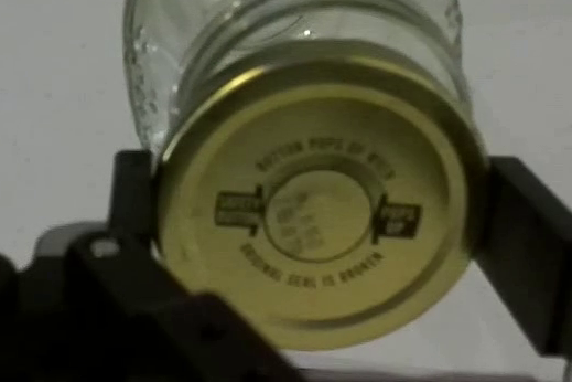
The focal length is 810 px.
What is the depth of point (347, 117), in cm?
14.7
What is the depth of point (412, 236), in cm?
15.5
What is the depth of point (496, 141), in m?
0.352
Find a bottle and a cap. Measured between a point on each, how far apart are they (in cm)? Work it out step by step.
Bottle: at (294, 75), depth ≈ 14.3 cm
Cap: at (324, 163), depth ≈ 15.0 cm
Gap in the image plane ≈ 1.7 cm
Depth gap = 15.0 - 14.3 = 0.7 cm
Straight-line distance = sqrt(gap in the image plane^2 + depth gap^2) = sqrt(1.7^2 + 0.7^2) = 1.8 cm
